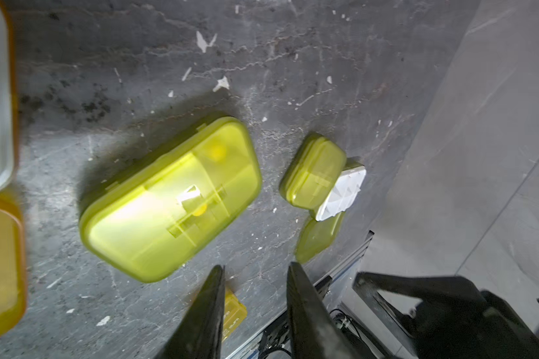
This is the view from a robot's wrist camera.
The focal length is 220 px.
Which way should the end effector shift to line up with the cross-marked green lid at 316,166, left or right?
Right, I think.
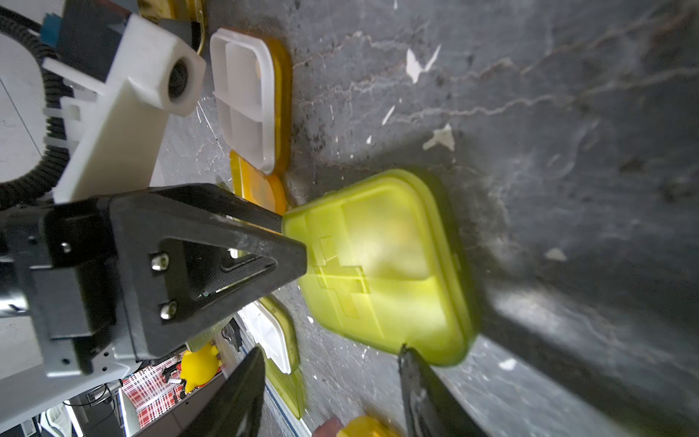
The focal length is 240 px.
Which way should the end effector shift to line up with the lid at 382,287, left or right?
Right, I think.
